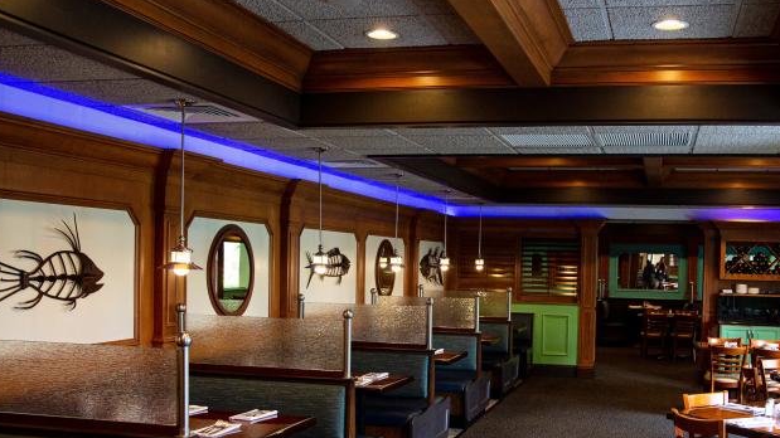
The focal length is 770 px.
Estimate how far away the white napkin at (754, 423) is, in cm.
510.0
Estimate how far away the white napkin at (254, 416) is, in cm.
467.2
